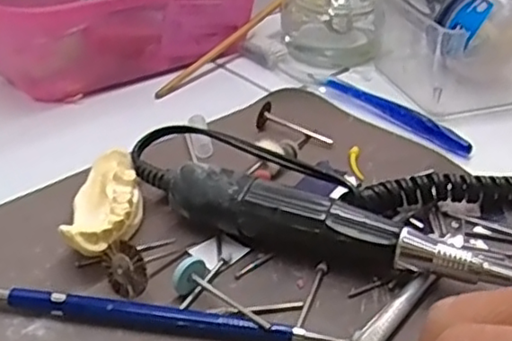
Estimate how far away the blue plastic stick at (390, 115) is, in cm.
40.1
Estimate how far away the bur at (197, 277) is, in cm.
25.9
